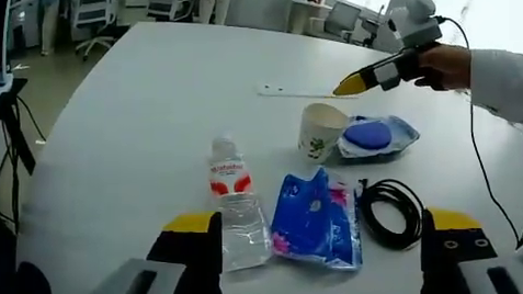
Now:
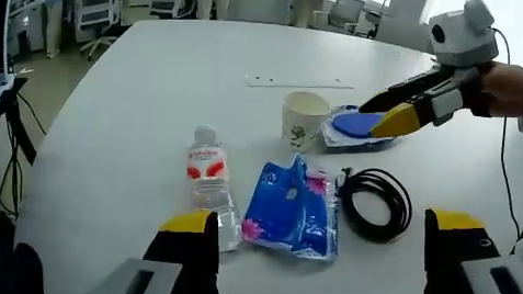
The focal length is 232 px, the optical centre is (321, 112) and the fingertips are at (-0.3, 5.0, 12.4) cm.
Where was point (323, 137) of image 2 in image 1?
[339, 149]
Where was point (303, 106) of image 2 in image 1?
[322, 119]
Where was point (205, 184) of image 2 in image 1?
[233, 200]
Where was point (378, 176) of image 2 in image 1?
[393, 186]
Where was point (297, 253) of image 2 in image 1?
[329, 265]
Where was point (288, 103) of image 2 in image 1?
[308, 115]
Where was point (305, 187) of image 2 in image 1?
[328, 199]
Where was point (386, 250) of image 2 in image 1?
[404, 258]
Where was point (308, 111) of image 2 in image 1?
[328, 124]
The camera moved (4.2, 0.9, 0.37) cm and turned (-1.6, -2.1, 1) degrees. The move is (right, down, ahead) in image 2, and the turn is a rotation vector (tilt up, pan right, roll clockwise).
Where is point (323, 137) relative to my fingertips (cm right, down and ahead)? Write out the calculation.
Same point in image 1: (339, 149)
Lens distortion: small
With the camera's turn undone = (339, 149) rotated by (1.6, 2.1, -1) degrees = (348, 142)
Shift in x = 348 - 323 = 25 px
Pixels from centre = 348 - 321 = 27 px
Depth = (focal length * move right - pixels from centre * move ahead) / shift = (232 * 4.2 - 27 * 0.37) / 25 = (974.4 - 9.99) / 25 = 964.41 / 25 = 38.6 cm
Right of the camera ~ 0.4 cm
Down from the camera ~ 4.3 cm
From the fingertips = (right, down, depth) - fingertips = (0.4, 4.3, 38.6) - (-0.3, 5.0, 12.4) = (0.7, -0.7, 26.2) cm
If I closed now, would that point be between the fingertips? no
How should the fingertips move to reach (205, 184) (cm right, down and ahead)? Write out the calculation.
Same point in image 1: (233, 200)
Lens distortion: too large to triangulate
Depth ~ 20.7 cm
Right of the camera ~ -11.9 cm
Down from the camera ~ 7.4 cm
From the fingertips = (right, down, depth) - fingertips = (-11.9, 7.4, 20.7) - (-0.3, 5.0, 12.4) = (-11.6, 2.4, 8.3) cm
If I closed now, would that point be between the fingertips? no
